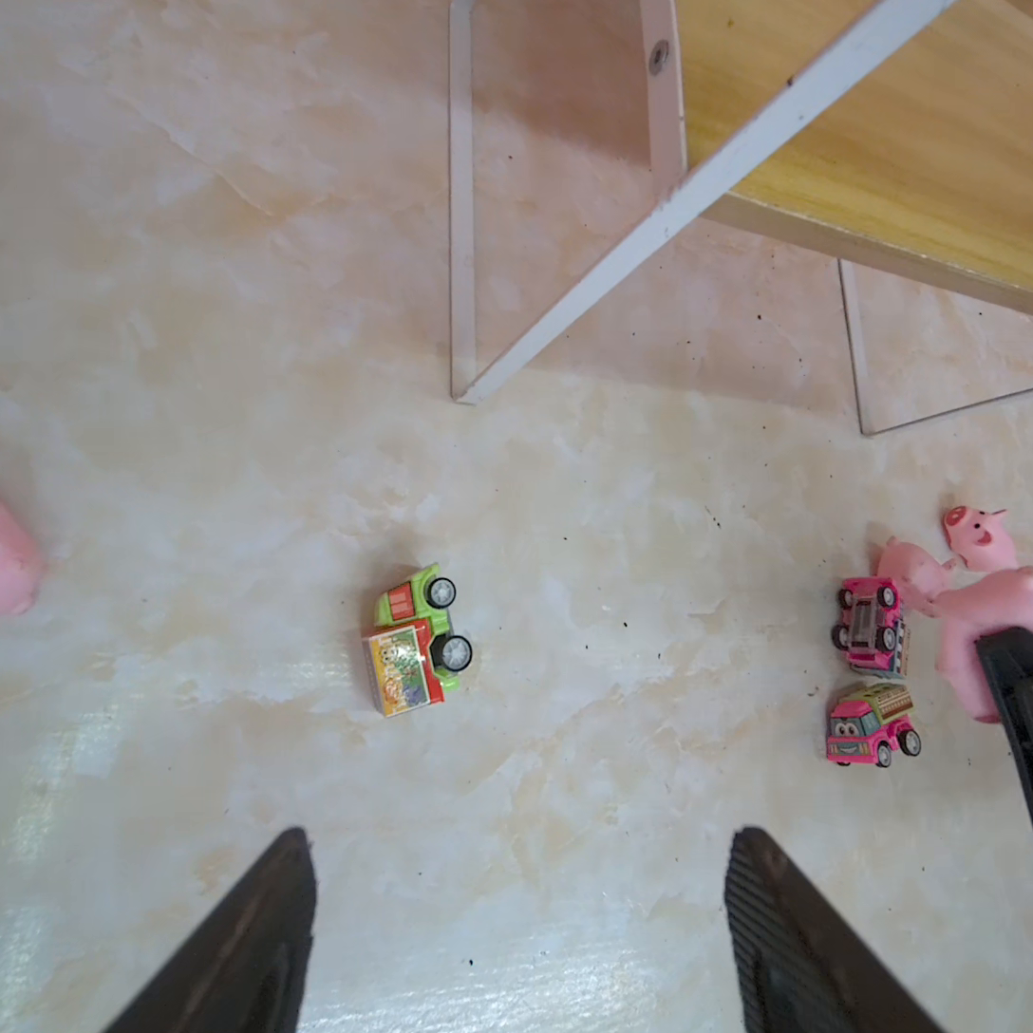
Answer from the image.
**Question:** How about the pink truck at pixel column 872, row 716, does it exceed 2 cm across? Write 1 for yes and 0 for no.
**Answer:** 1

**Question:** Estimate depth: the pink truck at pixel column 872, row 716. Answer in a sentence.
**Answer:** From the lens, the pink truck at pixel column 872, row 716 is about 34.3 cm away.

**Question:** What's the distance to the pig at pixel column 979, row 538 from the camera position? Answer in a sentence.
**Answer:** The pig at pixel column 979, row 538 sits 42.0 cm from the camera.

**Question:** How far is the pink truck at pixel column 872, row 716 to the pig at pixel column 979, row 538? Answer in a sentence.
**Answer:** The distance separating the pink truck at pixel column 872, row 716 and the pig at pixel column 979, row 538 is roughly 16.0 cm.

